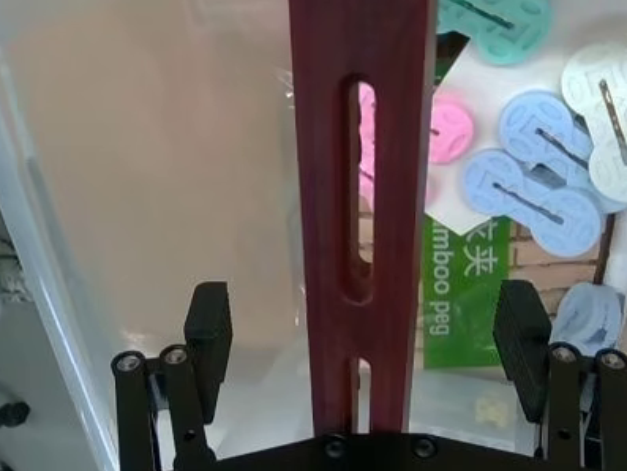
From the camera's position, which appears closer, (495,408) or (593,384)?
(593,384)

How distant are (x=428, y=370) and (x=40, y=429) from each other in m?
1.50

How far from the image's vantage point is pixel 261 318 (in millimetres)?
367

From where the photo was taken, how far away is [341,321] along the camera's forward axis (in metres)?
0.12

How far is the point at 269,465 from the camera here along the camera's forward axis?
0.394 feet

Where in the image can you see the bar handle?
[403,143]

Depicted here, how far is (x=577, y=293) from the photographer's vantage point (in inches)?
9.90

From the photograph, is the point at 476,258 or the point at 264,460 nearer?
the point at 264,460

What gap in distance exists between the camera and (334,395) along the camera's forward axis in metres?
0.13

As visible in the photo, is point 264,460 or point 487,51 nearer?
point 264,460

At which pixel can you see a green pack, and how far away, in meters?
(480,308), 0.266 meters

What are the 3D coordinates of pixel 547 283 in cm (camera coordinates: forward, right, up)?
(25.7, 9.7, -2.0)

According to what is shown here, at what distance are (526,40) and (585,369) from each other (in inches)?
4.06

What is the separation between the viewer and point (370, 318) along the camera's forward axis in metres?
0.12

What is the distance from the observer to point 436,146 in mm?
219

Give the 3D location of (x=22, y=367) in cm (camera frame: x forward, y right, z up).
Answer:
(141.9, -66.6, -30.3)

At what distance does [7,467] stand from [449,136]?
6.009ft

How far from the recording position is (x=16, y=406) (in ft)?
4.87

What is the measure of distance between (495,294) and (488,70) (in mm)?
100
